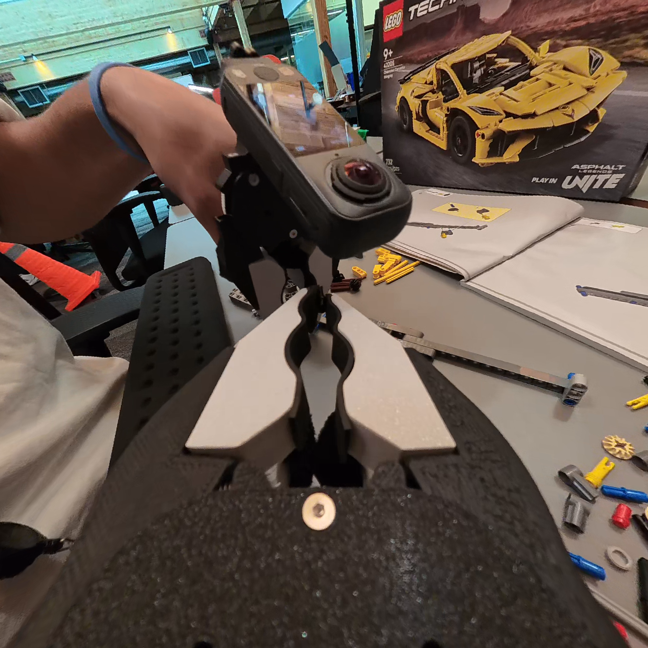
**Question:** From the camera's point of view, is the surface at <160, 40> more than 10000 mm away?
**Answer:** no

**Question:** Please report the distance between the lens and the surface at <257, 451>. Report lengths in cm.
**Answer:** roughly 6.5 cm

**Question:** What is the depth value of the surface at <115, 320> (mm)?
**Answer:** roughly 429 mm

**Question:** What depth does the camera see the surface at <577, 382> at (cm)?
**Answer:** roughly 16.2 cm

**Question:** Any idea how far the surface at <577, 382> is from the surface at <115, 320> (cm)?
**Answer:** roughly 55.2 cm

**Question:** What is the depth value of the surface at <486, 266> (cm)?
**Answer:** roughly 28.5 cm

